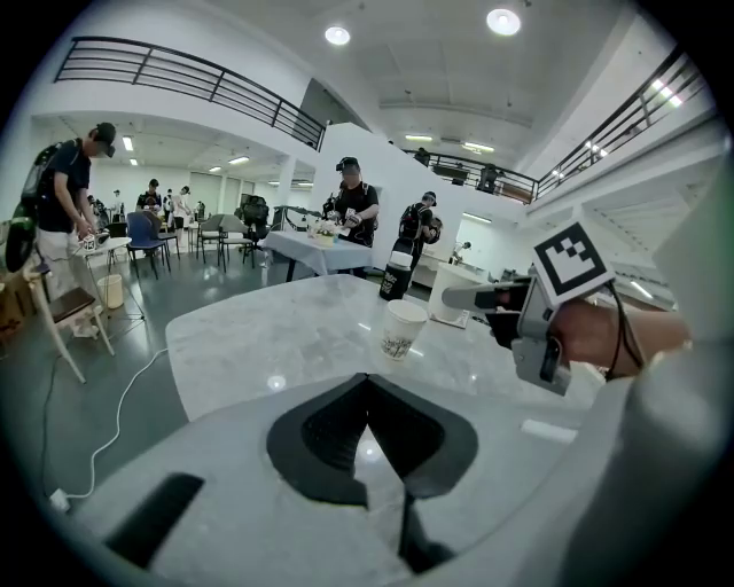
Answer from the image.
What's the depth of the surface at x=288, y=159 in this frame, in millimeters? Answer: about 3378 mm
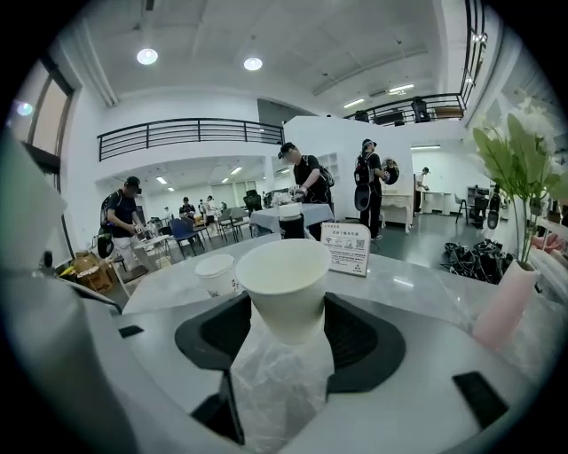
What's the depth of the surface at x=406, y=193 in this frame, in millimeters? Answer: about 2251 mm
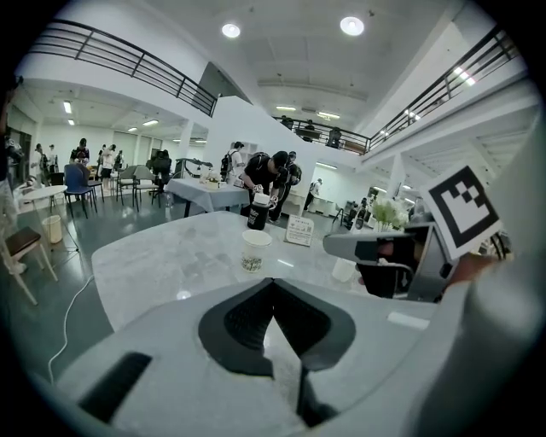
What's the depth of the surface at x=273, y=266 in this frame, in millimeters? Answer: about 357 mm
